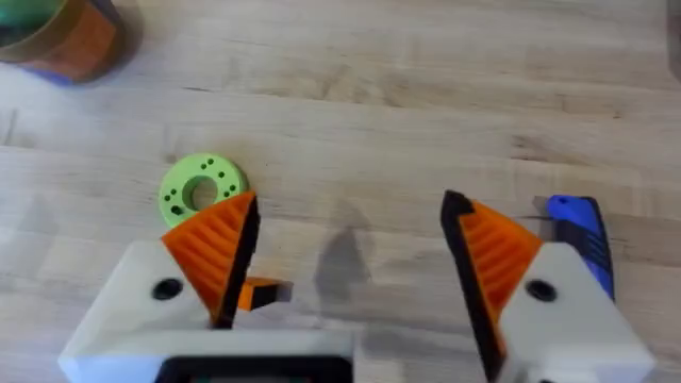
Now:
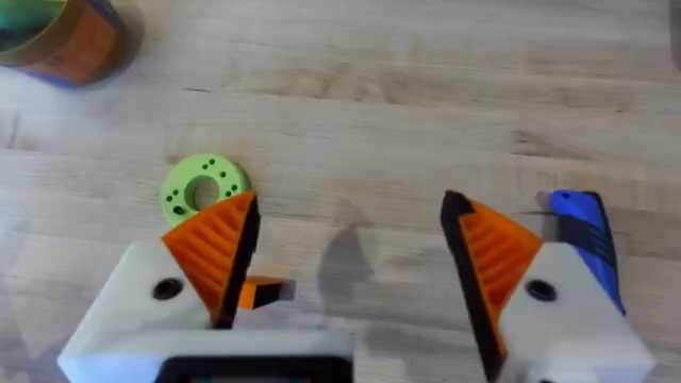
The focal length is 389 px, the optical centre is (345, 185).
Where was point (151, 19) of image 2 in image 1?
[151, 18]
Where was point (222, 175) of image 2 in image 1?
[221, 175]
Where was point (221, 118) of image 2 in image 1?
[220, 118]
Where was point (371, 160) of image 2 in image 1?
[370, 162]
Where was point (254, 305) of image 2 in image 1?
[252, 307]
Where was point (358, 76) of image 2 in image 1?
[357, 78]
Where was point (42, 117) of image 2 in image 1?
[39, 114]
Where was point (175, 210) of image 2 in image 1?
[172, 209]
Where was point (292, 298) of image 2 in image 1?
[288, 300]
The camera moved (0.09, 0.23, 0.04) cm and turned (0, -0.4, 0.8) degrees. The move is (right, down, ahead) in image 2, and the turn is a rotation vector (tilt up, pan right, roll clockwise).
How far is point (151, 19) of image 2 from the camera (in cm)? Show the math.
In image 1: (151, 18)
Lens distortion: small
Without the rotation = (151, 18) rotated by (0, 0.4, -0.8) degrees = (152, 21)
Shift in y = 21 - 19 = 2 px, too small to triangulate
Depth ≈ 47.2 cm
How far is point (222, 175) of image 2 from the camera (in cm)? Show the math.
In image 1: (221, 175)
Lens distortion: small
Without the rotation = (221, 175) rotated by (0, 0.4, -0.8) degrees = (224, 177)
Shift in x = 224 - 222 = 2 px, too small to triangulate
Depth ≈ 40.8 cm
